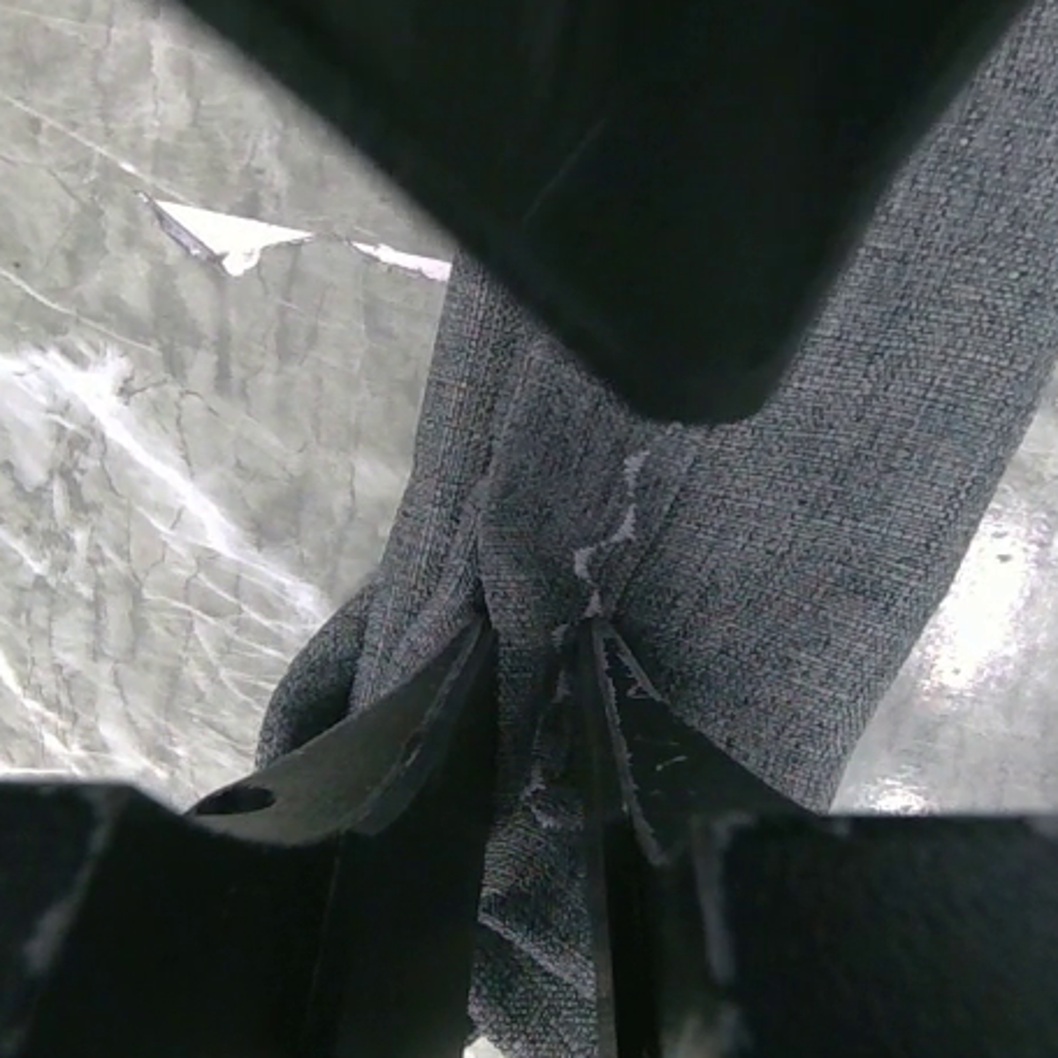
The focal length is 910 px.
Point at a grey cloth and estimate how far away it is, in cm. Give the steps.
Pixel: (771, 555)
Endpoints: (444, 314), (954, 565)
Apparent size = sqrt((954 - 444)**2 + (565 - 314)**2) = 568 px
Actual size ~ 8.7 cm
Distance = focal length * actual size / apparent size = 910 * 8.7 / 568 = 13.9 cm
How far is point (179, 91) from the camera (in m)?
0.154
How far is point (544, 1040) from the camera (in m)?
0.144
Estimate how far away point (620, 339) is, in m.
0.071
